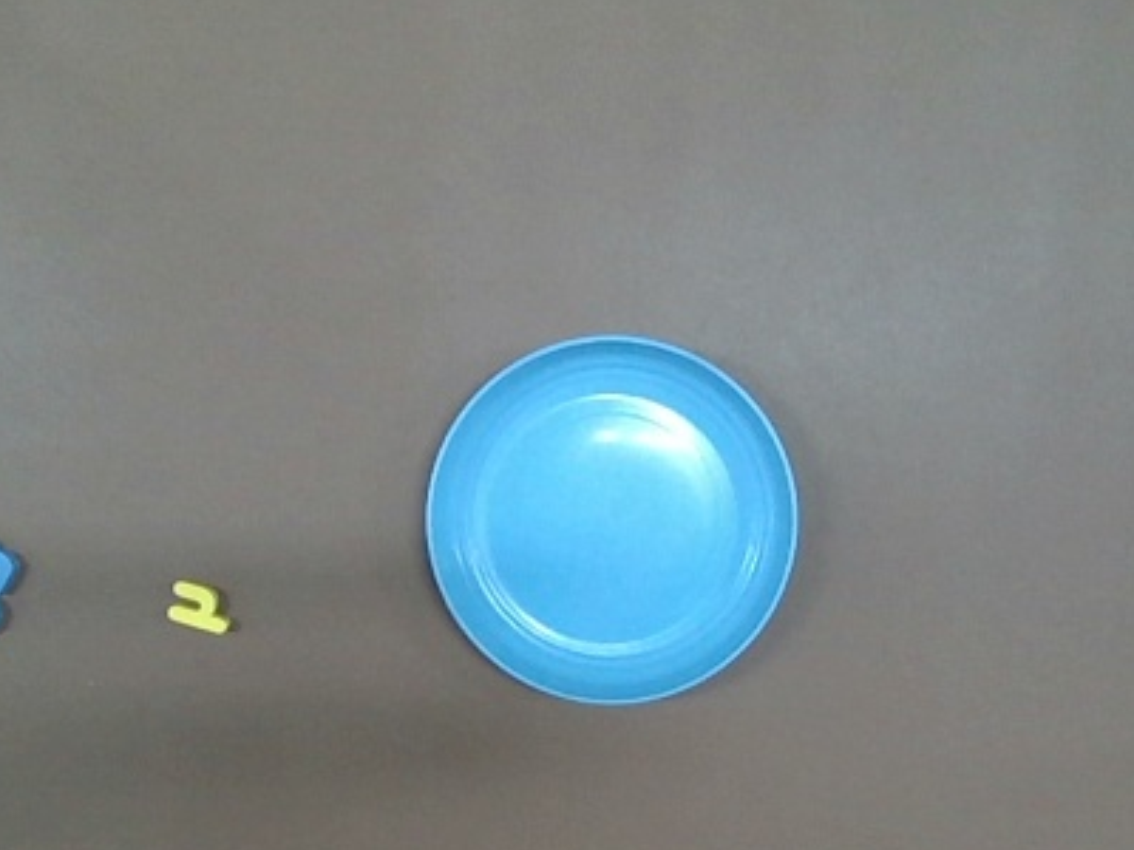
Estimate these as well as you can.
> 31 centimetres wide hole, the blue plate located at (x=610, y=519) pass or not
Yes.
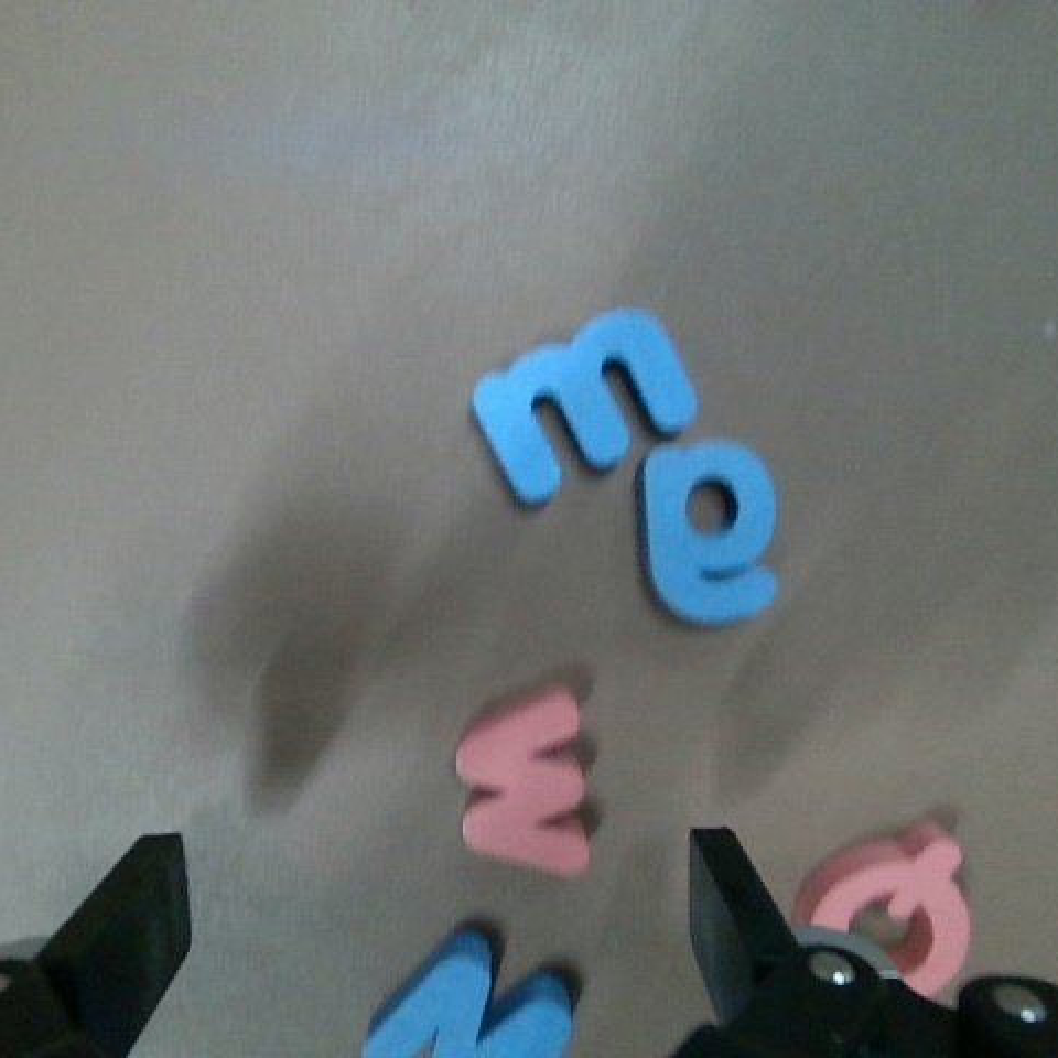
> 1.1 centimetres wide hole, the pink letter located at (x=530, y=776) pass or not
No.
